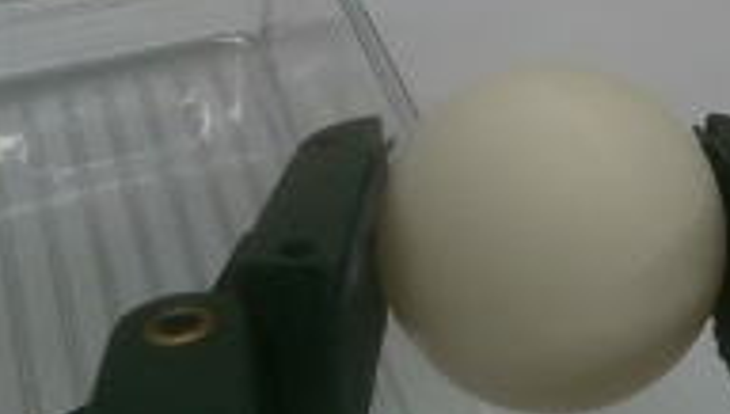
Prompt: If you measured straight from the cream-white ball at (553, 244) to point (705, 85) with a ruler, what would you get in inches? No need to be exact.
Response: Around 9 inches.

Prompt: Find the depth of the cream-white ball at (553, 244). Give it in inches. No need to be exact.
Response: The depth is 3 inches.

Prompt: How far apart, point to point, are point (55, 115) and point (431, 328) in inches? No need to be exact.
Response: My estimate is 7 inches.

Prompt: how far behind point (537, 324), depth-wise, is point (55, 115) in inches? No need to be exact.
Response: Around 6 inches, I think.

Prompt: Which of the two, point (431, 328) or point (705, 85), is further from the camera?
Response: I think point (705, 85).

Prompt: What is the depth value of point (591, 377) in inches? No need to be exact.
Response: 3 inches from the camera.

